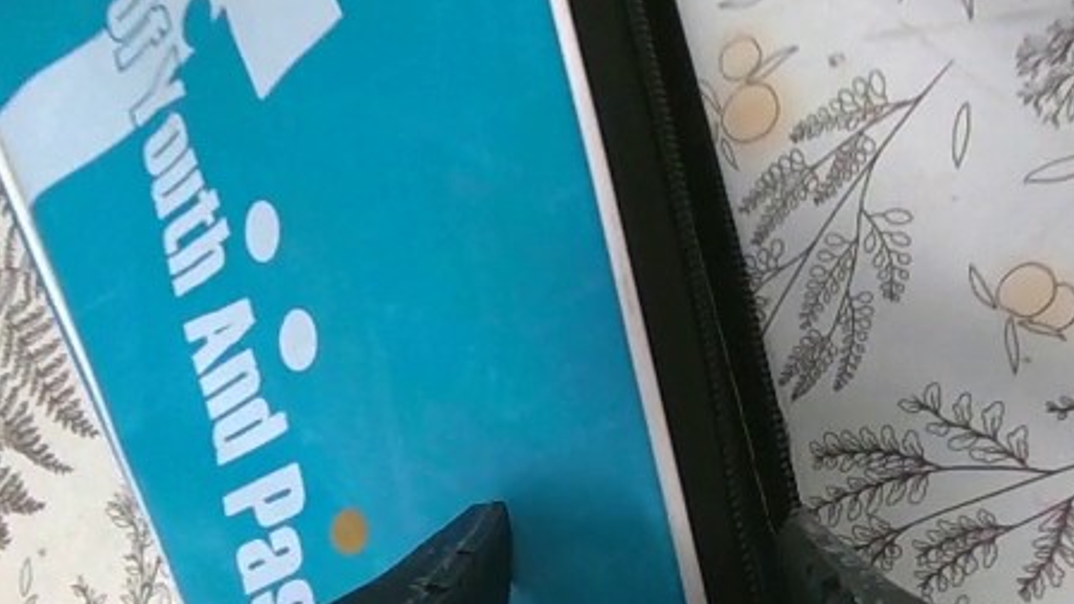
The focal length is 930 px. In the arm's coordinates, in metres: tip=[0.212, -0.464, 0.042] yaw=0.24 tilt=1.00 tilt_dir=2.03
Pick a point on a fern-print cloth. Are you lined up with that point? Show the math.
Fern-print cloth: pixel (1058, 91)
Spot straight below the gripper: (638, 530)
Gap right in the picture ≈ 0.067 m
Gap up in the picture ≈ 0.074 m
Picture right, in the arm's axes = (cos(yaw), sin(yaw)) = (cos(0.24), sin(0.24)) = (0.971, 0.238)
Picture up, in the arm's axes = (-sin(yaw), cos(yaw)) = (-0.238, 0.971)
Move = gap right · picture right + gap up · picture up = 0.067 · (0.971, 0.238) + 0.074 · (-0.238, 0.971) = (0.047, 0.088) m
Goal = tip + move = (0.212, -0.464) + (0.047, 0.088) = (0.259, -0.376) m
Length of the move = √(0.047² + 0.088²) = 0.100 m
Lined up (within 0.02 m)? 0.100 ≥ 0.02, so no
